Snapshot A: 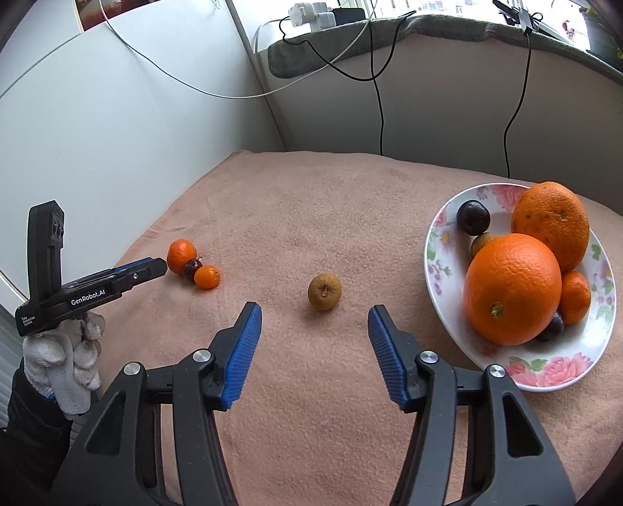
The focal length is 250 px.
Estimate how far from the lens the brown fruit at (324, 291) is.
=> Roughly 17.5 cm.
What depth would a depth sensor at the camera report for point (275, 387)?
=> Roughly 15.2 cm.
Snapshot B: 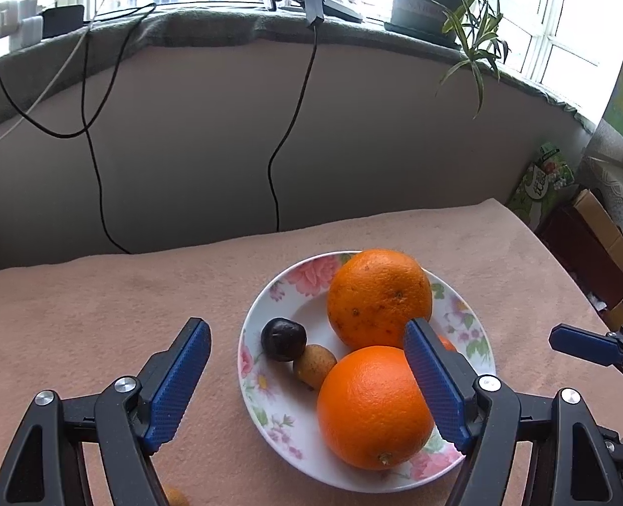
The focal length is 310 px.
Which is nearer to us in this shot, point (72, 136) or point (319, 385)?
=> Point (319, 385).
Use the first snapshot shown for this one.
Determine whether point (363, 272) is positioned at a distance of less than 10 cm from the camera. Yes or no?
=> No.
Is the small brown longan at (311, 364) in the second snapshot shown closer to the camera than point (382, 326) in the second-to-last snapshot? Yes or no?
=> No.
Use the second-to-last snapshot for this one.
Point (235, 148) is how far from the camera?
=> Roughly 46.7 cm.
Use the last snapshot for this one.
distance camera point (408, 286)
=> Roughly 18.8 cm.
